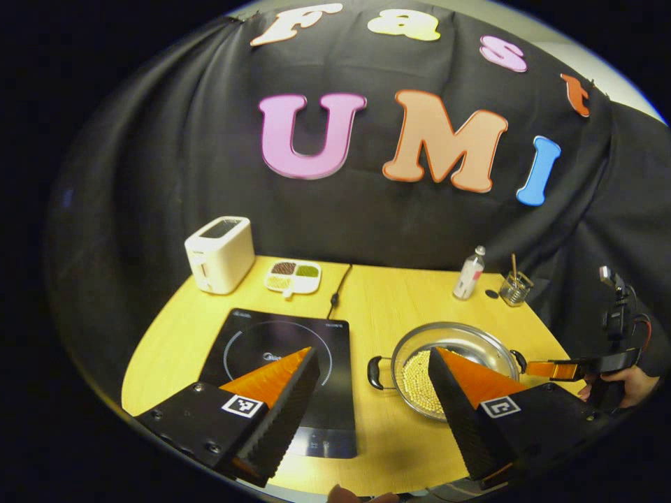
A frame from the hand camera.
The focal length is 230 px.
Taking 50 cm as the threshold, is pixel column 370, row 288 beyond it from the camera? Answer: Yes.
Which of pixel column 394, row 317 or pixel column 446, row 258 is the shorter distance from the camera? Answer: pixel column 394, row 317
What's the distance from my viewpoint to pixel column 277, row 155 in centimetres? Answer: 55.2
